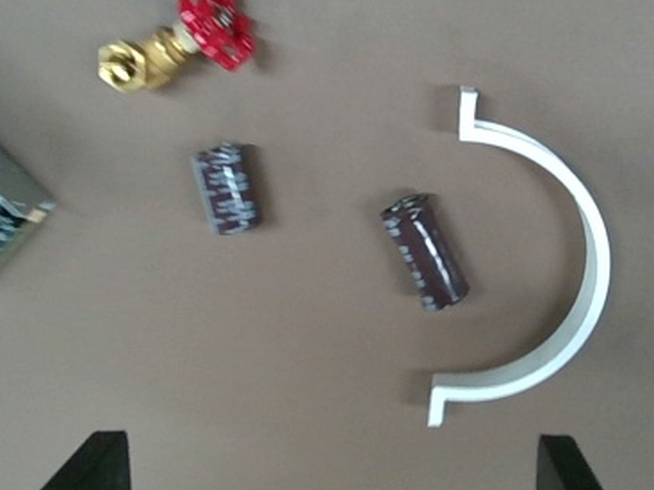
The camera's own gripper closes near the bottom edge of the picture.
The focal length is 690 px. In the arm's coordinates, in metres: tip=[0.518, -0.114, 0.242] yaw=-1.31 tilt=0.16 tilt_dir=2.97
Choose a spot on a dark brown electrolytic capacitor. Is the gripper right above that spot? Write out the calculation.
Dark brown electrolytic capacitor: at (412, 225)
Where the gripper would land: (385, 226)
Gap right in the image ≈ 0.015 m
Gap up in the image ≈ 0.000 m
Image right, in the arm's axes = (cos(yaw), sin(yaw)) = (cos(-1.31), sin(-1.31)) = (0.258, -0.966)
Image up, in the arm's axes = (-sin(yaw), cos(yaw)) = (0.966, 0.258)
Move = gap right · image right + gap up · image up = 0.015 · (0.258, -0.966) + 0.000 · (0.966, 0.258) = (0.004, -0.014) m
Target = tip + move = (0.518, -0.114) + (0.004, -0.014) = (0.522, -0.128) m
Length of the move = √(0.004² + (-0.014)²) = 0.015 m
Lined up (within 0.02 m)? 0.015 < 0.02, so yes
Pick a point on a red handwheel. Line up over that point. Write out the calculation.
Red handwheel: at (214, 20)
Where the gripper would land: (385, 226)
Gap right in the image ≈ -0.083 m
Gap up in the image ≈ 0.112 m
Image right, in the arm's axes = (cos(yaw), sin(yaw)) = (cos(-1.31), sin(-1.31)) = (0.258, -0.966)
Image up, in the arm's axes = (-sin(yaw), cos(yaw)) = (0.966, 0.258)
Move = gap right · image right + gap up · image up = -0.083 · (0.258, -0.966) + 0.112 · (0.966, 0.258) = (0.087, 0.109) m
Target = tip + move = (0.518, -0.114) + (0.087, 0.109) = (0.605, -0.005) m
Length of the move = √(0.087² + 0.109²) = 0.139 m
Lined up to begin with (within 0.02 m)? 0.139 ≥ 0.02, so no
